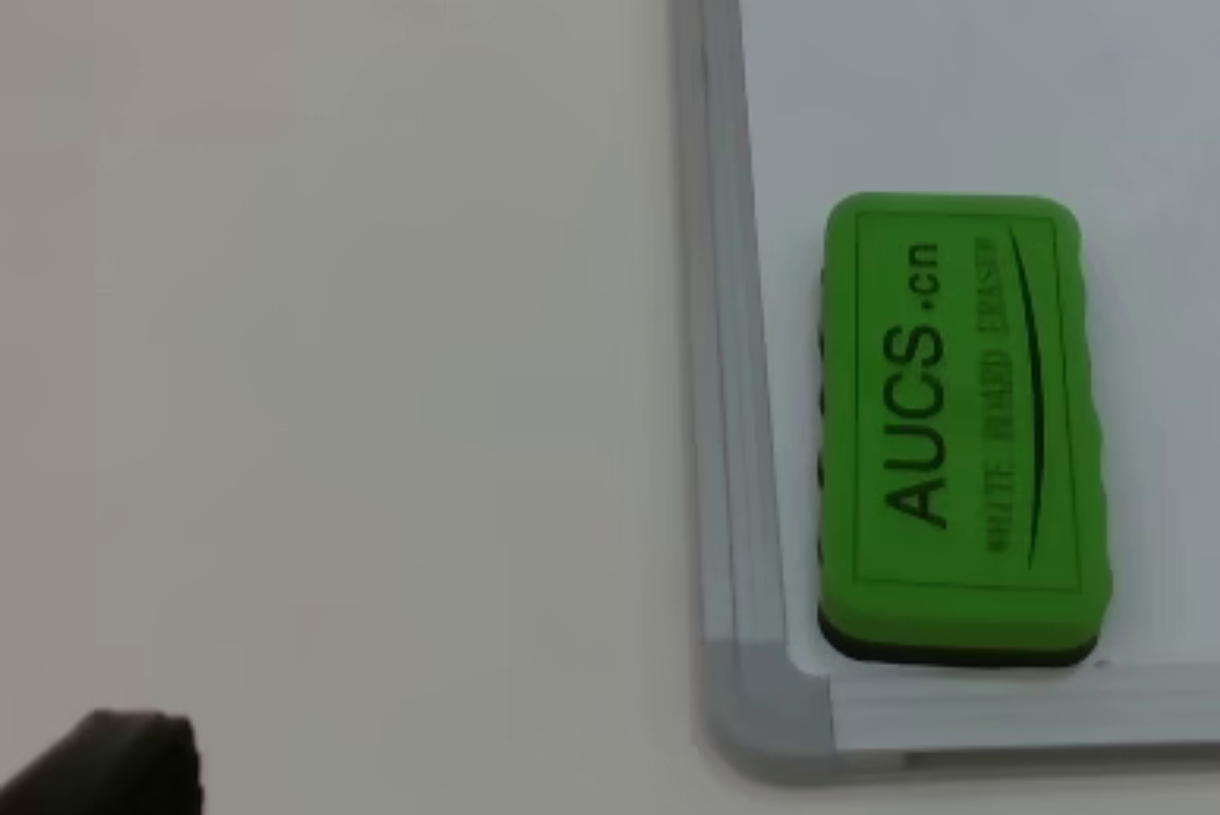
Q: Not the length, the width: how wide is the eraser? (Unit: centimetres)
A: 6
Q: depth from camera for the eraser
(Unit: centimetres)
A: 40
